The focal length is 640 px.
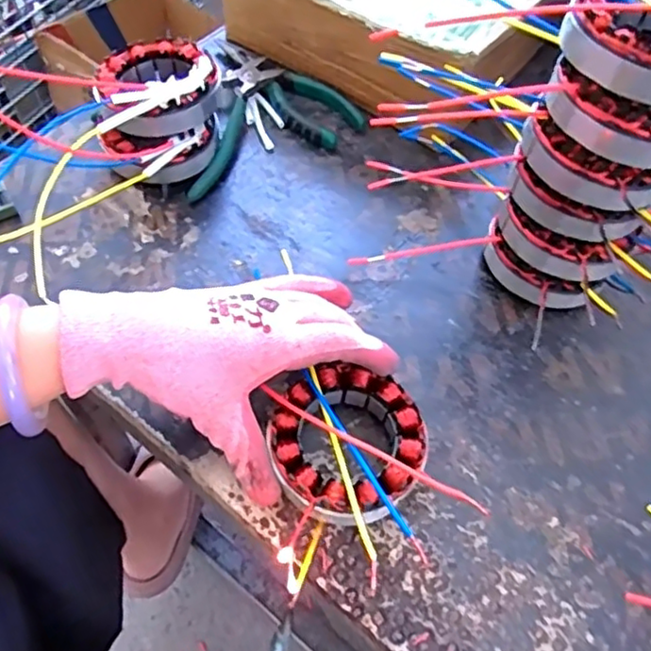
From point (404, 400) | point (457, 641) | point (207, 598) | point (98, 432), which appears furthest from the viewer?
point (207, 598)

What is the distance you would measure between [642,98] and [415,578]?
10.41 inches

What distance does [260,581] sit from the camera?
2.354ft

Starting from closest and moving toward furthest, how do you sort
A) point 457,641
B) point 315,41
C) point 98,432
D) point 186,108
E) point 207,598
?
point 457,641
point 186,108
point 315,41
point 98,432
point 207,598

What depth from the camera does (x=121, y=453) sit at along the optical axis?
28.04 inches

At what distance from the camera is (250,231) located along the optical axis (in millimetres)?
460

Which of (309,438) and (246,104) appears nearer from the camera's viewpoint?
(309,438)

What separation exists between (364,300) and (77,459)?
222mm

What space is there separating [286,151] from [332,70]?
0.083 m

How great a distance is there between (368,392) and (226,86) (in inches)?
11.64

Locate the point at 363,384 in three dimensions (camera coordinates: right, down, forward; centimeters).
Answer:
(2.2, 3.4, 36.9)

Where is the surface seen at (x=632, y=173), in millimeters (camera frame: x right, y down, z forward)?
(162, -80, 333)

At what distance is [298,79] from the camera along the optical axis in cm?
53.5

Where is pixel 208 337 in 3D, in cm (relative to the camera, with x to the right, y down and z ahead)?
(-5.7, 0.6, 31.4)

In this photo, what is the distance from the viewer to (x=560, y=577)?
34.5 cm

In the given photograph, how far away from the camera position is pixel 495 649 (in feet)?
1.063

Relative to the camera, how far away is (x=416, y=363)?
1.355 ft

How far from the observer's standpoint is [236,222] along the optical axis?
46.5 cm

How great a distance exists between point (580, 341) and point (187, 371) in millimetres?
265

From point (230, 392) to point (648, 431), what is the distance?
0.845 feet

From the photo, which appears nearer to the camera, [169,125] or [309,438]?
[309,438]

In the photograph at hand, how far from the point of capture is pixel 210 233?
45.6cm
